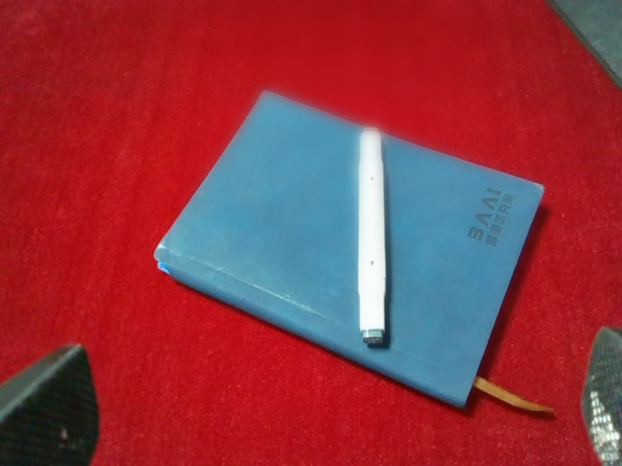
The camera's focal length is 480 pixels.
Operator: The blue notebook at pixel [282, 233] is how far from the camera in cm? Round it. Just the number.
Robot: 36
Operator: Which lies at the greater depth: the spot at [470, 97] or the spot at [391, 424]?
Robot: spot at [470, 97]
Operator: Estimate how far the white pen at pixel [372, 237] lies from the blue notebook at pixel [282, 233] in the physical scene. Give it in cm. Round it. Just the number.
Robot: 7
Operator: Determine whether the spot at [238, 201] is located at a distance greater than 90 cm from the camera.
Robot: No.
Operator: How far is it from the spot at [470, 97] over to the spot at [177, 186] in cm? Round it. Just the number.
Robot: 28
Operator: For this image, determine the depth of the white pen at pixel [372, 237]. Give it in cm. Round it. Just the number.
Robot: 35
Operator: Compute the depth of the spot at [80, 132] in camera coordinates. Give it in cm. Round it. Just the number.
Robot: 44
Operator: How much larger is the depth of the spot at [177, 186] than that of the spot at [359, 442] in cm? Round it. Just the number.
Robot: 11
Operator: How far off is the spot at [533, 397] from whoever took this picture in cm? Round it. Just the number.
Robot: 32
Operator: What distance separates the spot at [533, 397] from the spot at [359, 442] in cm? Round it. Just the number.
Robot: 12
